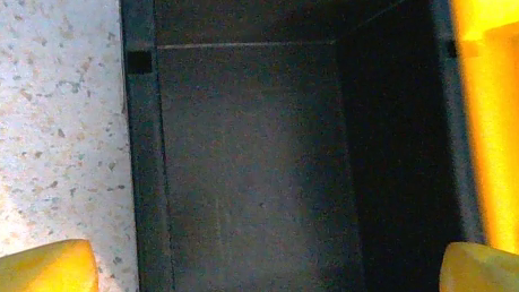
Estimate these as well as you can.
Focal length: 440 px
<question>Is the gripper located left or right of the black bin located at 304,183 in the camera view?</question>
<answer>Left.</answer>
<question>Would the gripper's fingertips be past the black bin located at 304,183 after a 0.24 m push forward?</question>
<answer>Yes.</answer>
